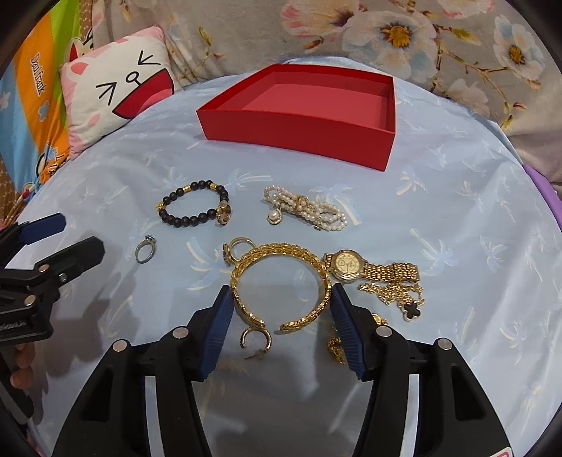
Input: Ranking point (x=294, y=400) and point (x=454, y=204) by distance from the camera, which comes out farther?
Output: point (x=454, y=204)
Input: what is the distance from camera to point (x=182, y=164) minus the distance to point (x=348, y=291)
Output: 10.4 centimetres
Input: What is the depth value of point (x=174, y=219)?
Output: 17.0 centimetres
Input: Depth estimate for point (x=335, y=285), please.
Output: 11.6 centimetres
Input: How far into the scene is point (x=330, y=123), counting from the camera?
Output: 18.8 centimetres
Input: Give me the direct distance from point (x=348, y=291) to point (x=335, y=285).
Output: 2.1 centimetres
